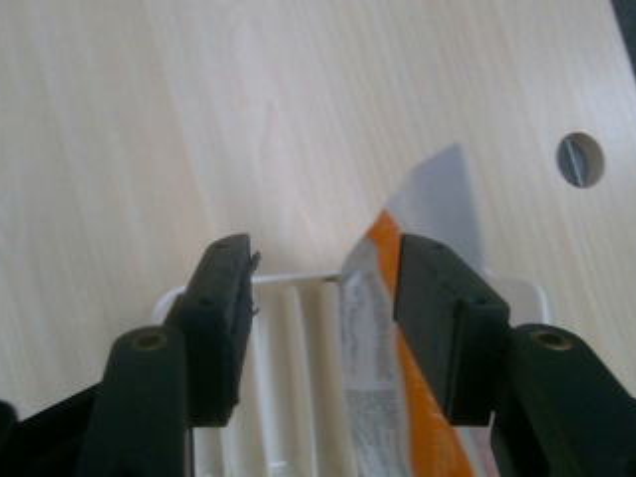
**Question:** Distance from camera: which is greater, the spot at (90, 255) or the spot at (607, 346)?
**Answer:** The spot at (607, 346)

**Question:** Identify the one closer to the camera: the spot at (4, 179) or the spot at (631, 231).
**Answer:** The spot at (4, 179)

**Question:** Calculate the distance from the spot at (607, 346) to the spot at (595, 134).
**Answer:** Around 184 mm

**Question:** What is the Euclidean distance between the spot at (90, 255) and the spot at (631, 231)?
**Answer:** Around 445 mm

**Question:** Is it the case that the spot at (24, 380) lies farther from the camera than the spot at (617, 253)?
**Answer:** No

